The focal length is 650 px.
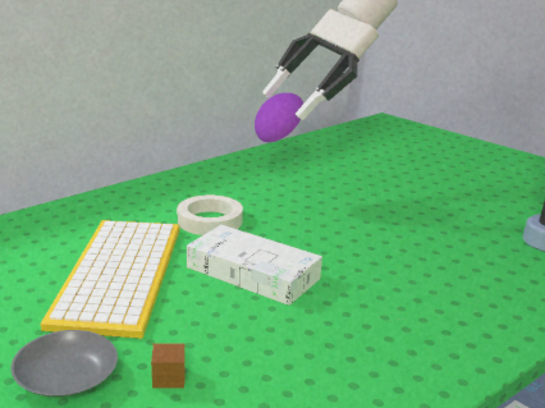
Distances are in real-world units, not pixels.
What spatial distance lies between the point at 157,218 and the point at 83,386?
449mm

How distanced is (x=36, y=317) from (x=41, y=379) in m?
0.133

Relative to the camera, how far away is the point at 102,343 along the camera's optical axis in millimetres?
727

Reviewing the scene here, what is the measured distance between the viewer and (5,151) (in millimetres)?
1173

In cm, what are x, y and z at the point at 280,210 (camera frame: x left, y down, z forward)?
(-1.3, 1.2, 113.9)

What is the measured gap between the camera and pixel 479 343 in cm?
80.9

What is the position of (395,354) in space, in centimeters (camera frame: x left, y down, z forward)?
(-14.4, 17.8, 77.6)

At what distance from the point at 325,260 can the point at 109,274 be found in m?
0.322

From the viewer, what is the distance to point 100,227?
3.332 feet

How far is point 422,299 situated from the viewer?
89.3 cm

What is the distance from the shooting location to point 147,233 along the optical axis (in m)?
0.998

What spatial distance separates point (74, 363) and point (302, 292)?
325 millimetres

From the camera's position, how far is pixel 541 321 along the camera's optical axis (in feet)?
2.827

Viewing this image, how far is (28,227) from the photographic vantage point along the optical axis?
103.4 cm

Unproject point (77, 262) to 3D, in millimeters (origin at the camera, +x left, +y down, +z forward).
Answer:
(282, 84, 906)

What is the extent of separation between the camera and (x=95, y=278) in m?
0.864
